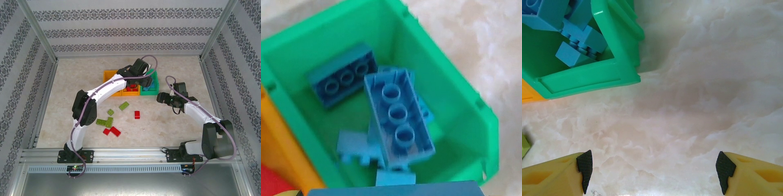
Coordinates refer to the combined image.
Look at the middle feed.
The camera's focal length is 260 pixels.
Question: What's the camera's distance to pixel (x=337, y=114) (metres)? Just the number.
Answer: 0.25

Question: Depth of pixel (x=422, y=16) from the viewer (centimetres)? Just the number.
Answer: 30

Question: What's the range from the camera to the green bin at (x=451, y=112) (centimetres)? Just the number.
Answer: 21

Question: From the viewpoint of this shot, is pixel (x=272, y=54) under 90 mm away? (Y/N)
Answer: N

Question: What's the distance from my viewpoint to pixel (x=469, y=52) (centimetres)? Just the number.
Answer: 29

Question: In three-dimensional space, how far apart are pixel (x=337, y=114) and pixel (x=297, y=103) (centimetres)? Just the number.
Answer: 4

